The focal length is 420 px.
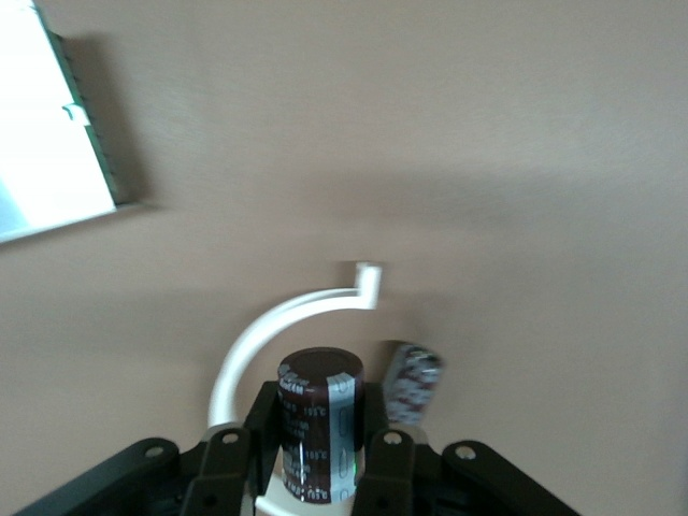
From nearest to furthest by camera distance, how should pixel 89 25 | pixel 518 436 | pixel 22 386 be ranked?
pixel 89 25 < pixel 22 386 < pixel 518 436

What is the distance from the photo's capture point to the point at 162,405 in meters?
0.273

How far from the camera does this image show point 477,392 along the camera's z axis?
0.297 meters

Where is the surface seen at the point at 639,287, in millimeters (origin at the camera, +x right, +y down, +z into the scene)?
(207, 18, 293)

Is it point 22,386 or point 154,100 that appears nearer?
point 154,100

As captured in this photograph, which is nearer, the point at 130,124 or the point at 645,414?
the point at 130,124

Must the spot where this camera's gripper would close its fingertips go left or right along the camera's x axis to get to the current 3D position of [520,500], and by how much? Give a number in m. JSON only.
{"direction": "right", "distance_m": 0.048}

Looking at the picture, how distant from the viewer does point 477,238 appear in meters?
0.271

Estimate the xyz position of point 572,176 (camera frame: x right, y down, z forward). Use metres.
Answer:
(0.146, -0.056, 0.269)

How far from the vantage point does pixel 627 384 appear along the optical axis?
0.311 metres

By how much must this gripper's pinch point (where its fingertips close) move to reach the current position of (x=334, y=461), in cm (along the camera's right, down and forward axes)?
(0.6, 0.4, -2.7)

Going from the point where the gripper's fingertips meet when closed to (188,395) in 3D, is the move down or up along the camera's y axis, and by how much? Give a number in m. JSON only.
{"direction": "down", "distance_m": 0.025}

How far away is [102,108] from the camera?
0.752ft

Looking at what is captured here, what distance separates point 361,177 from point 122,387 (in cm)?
20.4

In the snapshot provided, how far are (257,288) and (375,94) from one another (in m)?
0.138

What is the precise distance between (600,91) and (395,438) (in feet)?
0.841

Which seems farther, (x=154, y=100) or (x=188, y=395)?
(x=188, y=395)

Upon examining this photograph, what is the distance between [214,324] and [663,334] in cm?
32.0

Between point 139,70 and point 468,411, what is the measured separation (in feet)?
0.992

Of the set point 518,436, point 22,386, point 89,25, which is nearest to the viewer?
point 89,25

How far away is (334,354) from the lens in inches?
5.98

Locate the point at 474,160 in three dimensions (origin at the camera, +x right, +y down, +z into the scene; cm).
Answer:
(8.0, -6.4, 26.0)

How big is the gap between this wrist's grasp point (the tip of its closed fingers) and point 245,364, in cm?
12.2

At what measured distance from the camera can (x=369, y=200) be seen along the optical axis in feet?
0.847

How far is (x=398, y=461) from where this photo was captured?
10.6cm

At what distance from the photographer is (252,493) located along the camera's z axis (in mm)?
116

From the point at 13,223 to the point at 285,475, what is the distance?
18.0cm
